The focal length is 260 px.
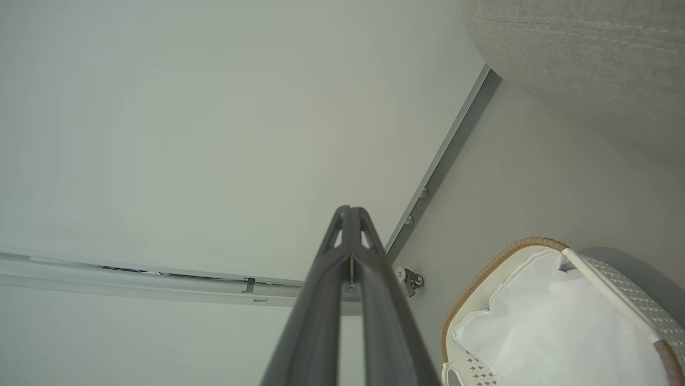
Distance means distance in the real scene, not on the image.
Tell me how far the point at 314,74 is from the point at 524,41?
0.417 m

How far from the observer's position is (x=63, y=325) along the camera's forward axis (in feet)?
1.787

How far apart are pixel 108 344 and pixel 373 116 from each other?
78.9cm

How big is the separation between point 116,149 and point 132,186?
97mm

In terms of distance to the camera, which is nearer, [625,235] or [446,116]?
[625,235]

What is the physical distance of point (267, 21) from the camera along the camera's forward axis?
0.490 m

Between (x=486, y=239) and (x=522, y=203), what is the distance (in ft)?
0.377

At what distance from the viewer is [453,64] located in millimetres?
578

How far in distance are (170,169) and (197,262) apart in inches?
12.84

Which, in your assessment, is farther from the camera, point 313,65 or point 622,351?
point 313,65

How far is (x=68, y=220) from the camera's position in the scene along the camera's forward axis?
2.102ft

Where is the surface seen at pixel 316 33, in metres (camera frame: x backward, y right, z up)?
(-0.513, -0.052, 0.313)

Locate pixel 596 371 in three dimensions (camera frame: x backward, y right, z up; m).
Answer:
(-0.311, 0.322, -0.228)

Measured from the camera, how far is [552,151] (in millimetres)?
484

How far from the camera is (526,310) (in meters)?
0.411

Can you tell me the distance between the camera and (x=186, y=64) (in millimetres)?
507

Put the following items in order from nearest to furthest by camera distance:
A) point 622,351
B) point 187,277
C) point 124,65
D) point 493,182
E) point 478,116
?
point 622,351, point 124,65, point 493,182, point 478,116, point 187,277

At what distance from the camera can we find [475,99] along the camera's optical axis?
2.222 feet

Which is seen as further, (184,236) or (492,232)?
(184,236)

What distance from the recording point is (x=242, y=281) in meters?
0.856

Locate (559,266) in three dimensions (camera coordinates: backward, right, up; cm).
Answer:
(-33.5, 28.5, -9.7)

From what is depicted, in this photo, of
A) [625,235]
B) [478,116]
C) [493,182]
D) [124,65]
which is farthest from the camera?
[478,116]

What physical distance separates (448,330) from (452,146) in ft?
1.640
